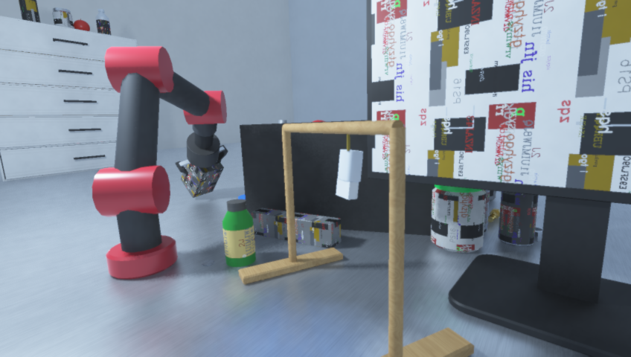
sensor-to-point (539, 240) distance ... 54.5 cm.
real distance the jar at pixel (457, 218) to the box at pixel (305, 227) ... 25.6 cm.
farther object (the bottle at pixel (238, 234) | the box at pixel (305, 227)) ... The box.
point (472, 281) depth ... 40.2 cm.
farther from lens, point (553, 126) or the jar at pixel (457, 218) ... The jar at pixel (457, 218).
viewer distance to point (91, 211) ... 85.9 cm.
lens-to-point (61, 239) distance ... 64.3 cm.
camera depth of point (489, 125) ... 37.7 cm.
